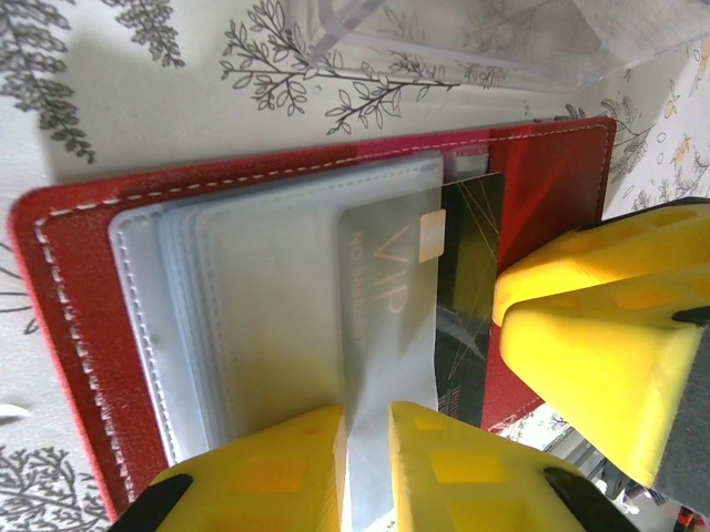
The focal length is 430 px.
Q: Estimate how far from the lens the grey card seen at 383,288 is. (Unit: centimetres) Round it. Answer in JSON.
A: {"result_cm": 9}
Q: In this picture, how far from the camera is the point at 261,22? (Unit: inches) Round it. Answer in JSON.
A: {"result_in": 3}
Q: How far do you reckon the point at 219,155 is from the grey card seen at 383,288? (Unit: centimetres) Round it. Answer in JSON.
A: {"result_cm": 4}
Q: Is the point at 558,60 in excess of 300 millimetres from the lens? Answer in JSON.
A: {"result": false}
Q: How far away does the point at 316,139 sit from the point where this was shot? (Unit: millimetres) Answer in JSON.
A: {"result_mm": 85}
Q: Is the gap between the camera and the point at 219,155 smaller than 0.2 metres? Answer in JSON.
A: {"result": true}
